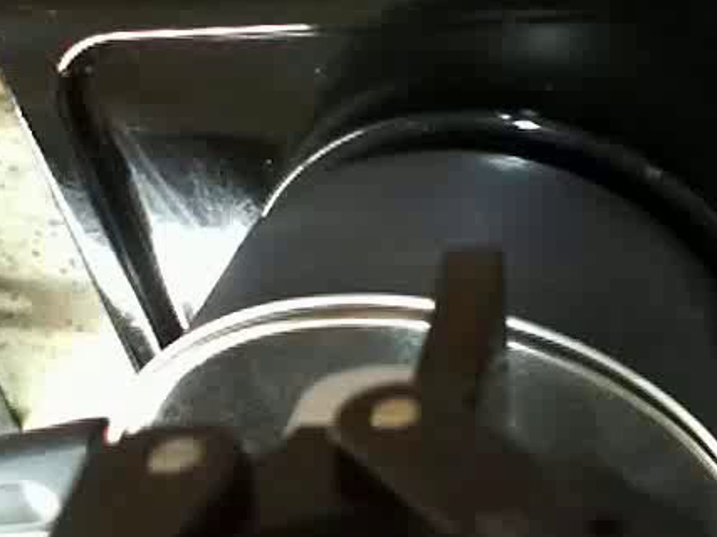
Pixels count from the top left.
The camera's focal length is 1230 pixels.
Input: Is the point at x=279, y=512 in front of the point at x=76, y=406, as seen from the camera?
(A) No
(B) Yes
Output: B
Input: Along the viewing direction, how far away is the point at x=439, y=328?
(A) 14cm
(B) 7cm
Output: A
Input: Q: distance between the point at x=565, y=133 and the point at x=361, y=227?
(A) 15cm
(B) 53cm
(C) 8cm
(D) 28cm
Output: C
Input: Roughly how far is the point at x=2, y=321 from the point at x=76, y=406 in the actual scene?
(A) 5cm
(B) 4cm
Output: A
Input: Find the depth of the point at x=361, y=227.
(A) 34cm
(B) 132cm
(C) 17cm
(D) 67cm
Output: A
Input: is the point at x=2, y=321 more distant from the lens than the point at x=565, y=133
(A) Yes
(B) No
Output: A
